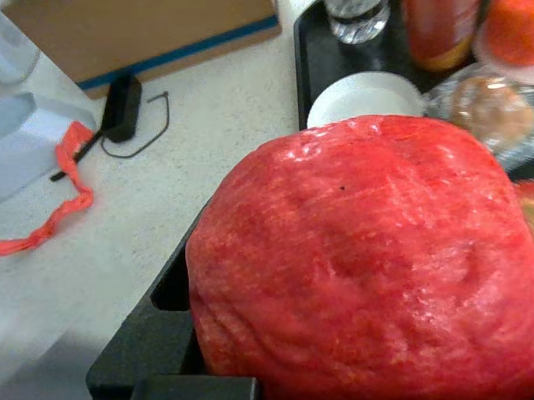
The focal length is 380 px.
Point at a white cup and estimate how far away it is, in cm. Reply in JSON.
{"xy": [364, 96], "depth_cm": 37.0}
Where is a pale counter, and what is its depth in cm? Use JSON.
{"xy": [207, 127], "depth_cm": 41.5}
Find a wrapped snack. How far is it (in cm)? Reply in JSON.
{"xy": [491, 111], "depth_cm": 28.9}
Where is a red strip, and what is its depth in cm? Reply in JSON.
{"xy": [84, 200], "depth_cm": 39.6}
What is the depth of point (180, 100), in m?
0.452
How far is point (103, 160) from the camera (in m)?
0.434
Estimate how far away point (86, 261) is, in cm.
36.7
